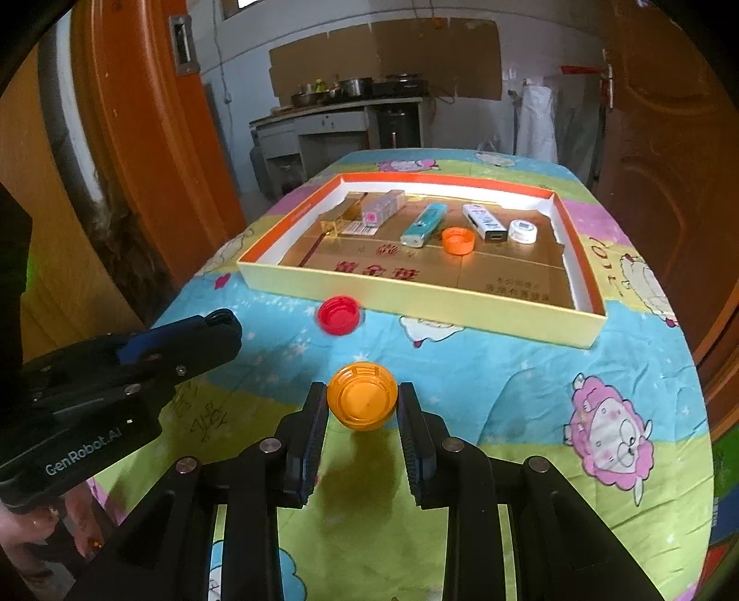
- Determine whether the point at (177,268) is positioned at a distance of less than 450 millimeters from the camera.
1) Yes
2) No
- 1
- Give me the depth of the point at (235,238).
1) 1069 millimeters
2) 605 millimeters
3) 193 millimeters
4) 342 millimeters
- 4
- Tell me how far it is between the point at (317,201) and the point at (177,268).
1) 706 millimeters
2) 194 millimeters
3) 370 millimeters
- 2
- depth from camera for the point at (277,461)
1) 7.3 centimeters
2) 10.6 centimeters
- 1
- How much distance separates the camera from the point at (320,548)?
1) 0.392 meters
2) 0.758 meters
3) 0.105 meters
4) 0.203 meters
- 3
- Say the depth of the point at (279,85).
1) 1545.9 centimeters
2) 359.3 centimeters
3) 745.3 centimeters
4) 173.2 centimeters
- 4
